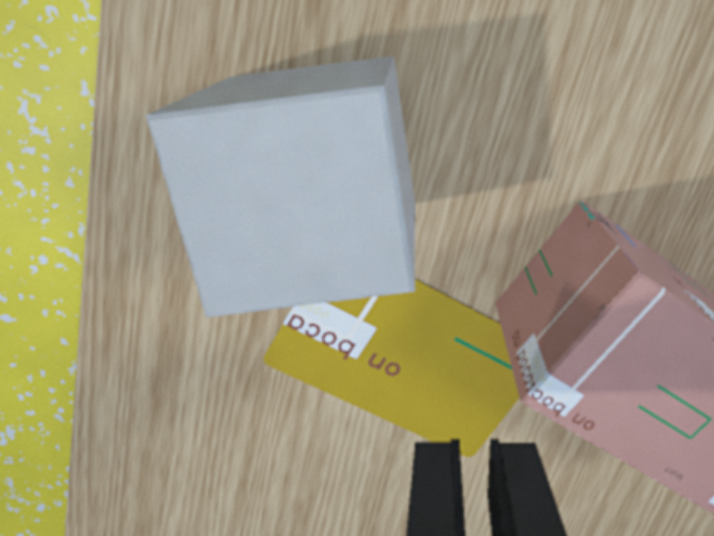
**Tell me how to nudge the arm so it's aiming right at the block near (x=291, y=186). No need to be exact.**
4 centimetres left, 5 centimetres up

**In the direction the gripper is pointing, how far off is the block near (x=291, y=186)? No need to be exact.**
Roughly 2 centimetres

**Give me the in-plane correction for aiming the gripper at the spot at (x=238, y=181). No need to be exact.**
5 centimetres left, 5 centimetres up

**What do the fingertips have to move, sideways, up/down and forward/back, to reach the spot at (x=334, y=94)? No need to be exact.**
3 centimetres left, 7 centimetres up, 2 centimetres forward

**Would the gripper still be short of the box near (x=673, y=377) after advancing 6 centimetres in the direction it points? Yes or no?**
No

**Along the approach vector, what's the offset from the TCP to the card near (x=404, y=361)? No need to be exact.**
Roughly 8 centimetres

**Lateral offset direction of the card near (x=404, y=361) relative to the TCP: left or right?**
Left

